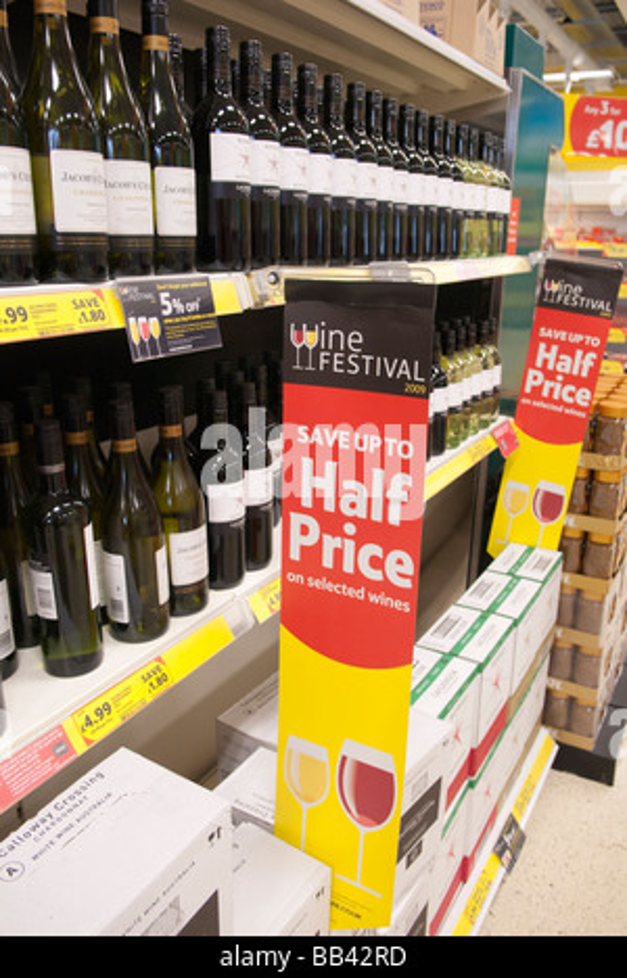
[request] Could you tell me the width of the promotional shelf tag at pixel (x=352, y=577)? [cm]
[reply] 14.6 cm
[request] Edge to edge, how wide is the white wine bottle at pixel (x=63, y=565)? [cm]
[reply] 7.3 cm
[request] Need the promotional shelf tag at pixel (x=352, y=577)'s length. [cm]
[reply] 71.0 cm
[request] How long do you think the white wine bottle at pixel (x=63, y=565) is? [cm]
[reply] 29.9 cm
